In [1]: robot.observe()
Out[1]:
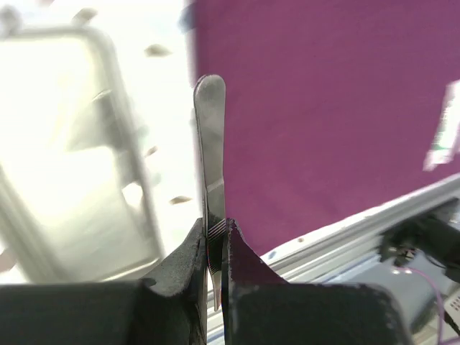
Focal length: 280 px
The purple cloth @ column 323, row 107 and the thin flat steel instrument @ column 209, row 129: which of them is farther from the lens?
purple cloth

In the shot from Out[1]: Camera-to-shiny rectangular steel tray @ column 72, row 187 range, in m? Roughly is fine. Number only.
0.20

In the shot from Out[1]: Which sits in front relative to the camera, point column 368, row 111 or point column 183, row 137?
point column 183, row 137

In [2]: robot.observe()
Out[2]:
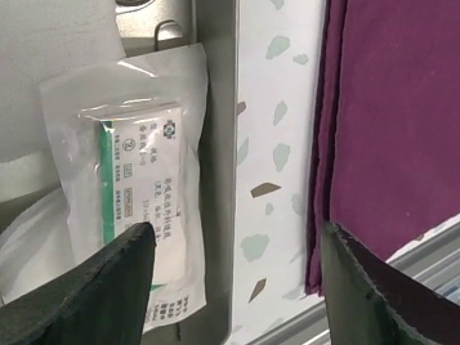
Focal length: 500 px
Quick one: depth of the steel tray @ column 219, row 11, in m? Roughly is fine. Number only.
0.16

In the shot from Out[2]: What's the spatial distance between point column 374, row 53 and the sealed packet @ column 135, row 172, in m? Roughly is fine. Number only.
0.13

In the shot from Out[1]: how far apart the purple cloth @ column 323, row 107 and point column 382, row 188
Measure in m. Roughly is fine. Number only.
0.18

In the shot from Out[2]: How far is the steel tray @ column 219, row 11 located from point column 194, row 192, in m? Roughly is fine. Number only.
0.08

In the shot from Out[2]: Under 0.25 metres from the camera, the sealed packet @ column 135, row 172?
Yes

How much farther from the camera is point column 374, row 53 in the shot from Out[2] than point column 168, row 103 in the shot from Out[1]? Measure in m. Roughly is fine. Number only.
0.03

